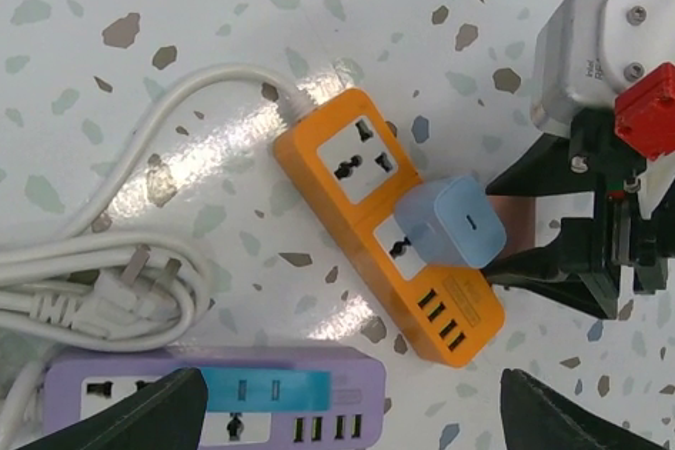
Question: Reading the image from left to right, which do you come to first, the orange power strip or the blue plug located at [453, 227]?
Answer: the orange power strip

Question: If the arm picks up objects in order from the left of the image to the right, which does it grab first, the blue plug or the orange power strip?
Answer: the orange power strip

